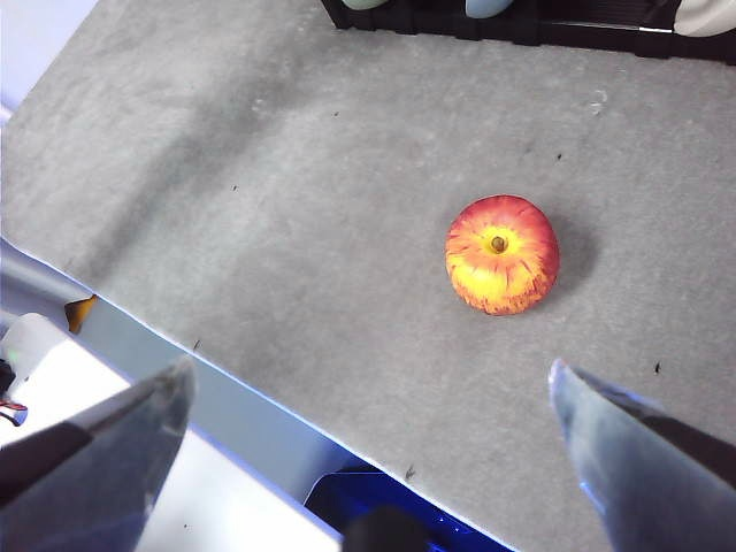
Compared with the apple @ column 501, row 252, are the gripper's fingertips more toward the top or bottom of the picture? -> bottom
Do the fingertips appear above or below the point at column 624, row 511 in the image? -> above
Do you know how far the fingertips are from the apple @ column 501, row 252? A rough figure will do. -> 19 centimeters
